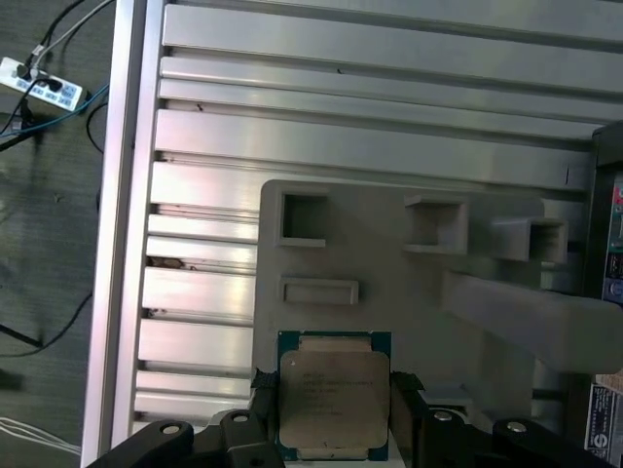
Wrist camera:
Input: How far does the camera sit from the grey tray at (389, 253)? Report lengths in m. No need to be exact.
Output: 0.29 m.
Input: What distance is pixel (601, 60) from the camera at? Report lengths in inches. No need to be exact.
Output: 12 in.
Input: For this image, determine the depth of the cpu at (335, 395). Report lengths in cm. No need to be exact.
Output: 15 cm.
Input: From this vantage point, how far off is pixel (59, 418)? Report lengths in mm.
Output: 1108 mm.
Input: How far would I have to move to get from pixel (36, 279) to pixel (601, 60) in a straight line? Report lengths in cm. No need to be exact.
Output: 130 cm.
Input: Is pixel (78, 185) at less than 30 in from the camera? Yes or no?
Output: No.
